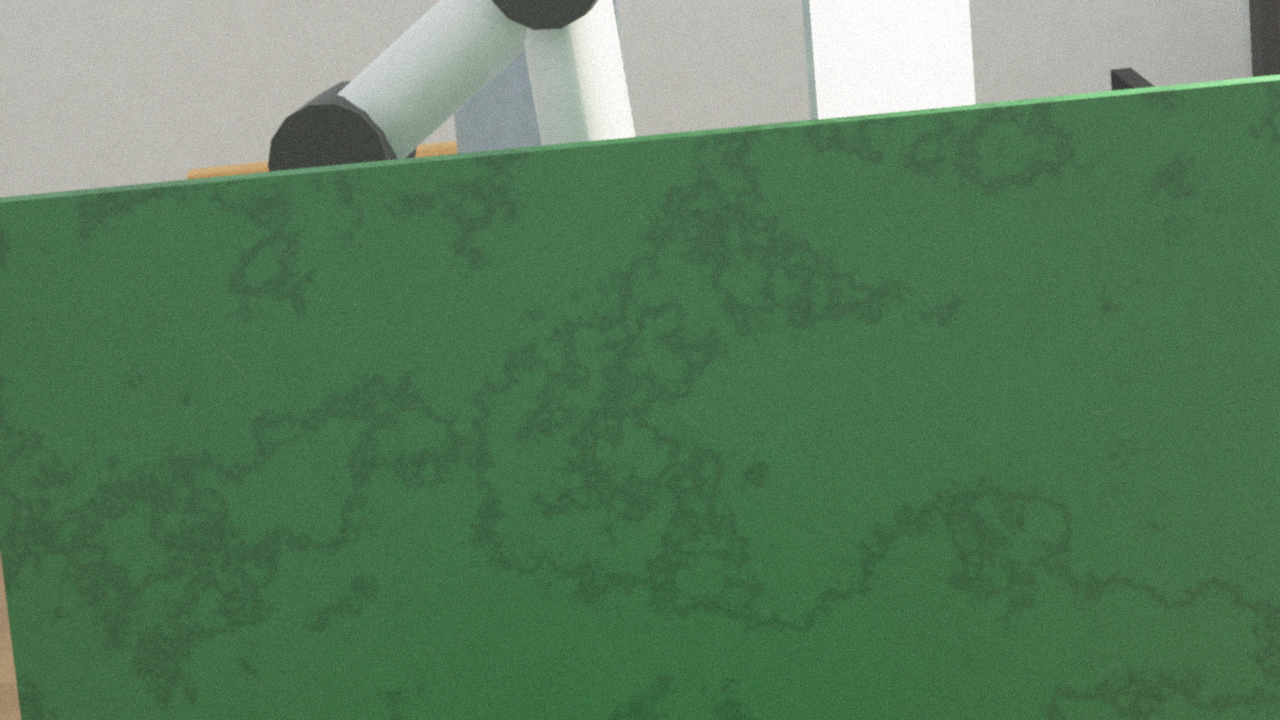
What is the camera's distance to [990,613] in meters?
2.94

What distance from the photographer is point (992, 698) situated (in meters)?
2.96

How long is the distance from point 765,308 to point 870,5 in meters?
0.44

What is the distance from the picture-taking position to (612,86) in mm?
3182

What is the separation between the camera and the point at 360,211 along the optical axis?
111.76 inches

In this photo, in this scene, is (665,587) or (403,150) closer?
(665,587)

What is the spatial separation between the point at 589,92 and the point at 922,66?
0.30 metres

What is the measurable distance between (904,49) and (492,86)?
0.37 meters

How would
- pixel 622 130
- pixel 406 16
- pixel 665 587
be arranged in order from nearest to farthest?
pixel 665 587, pixel 622 130, pixel 406 16

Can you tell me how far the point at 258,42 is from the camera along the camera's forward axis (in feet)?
21.91

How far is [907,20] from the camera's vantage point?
327.7cm

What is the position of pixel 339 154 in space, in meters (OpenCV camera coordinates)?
(-0.236, -0.162, 3.209)

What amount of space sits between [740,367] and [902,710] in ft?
0.93

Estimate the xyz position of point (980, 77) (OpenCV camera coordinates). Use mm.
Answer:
(574, -476, 6875)

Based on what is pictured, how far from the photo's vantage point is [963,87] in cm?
335.4

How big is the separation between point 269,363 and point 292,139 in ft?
1.30

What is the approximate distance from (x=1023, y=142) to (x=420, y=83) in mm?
554

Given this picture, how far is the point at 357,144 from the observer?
3204 mm

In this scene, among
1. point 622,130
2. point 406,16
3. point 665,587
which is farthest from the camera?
point 406,16

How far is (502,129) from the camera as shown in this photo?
3441 millimetres

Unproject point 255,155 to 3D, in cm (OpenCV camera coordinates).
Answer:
(-63.3, -33.7, 671.7)

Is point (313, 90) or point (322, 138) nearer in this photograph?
point (322, 138)
